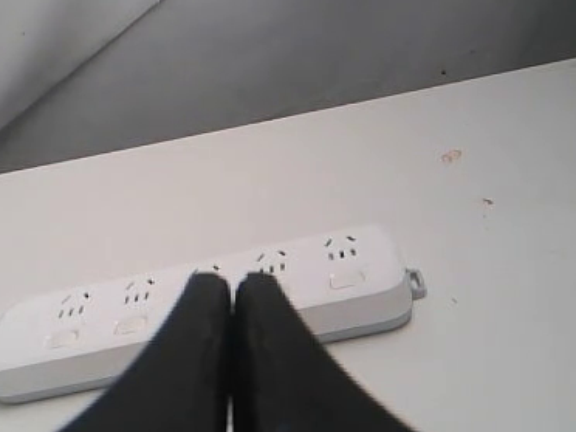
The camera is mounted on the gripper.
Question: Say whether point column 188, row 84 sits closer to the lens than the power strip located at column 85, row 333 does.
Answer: No

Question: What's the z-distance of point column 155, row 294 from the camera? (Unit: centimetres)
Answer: 45.0 centimetres

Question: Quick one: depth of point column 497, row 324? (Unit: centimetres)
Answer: 40.0 centimetres

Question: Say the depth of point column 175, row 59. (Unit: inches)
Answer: 35.1 inches

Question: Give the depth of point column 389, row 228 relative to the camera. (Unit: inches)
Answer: 19.5 inches

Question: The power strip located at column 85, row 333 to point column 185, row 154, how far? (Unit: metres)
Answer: 0.264 metres

